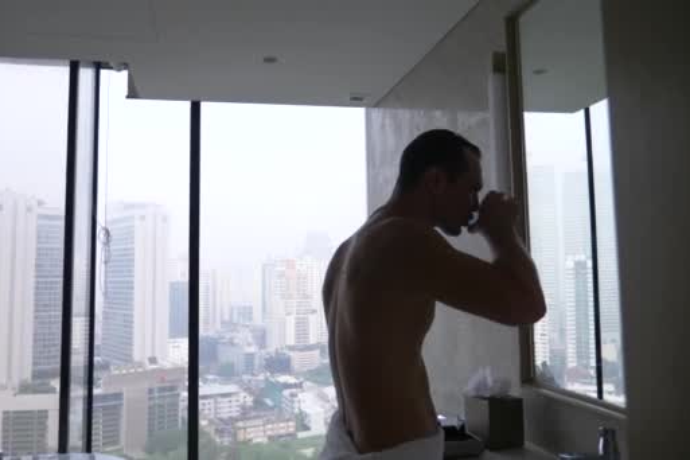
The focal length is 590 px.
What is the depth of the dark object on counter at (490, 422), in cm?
161.4
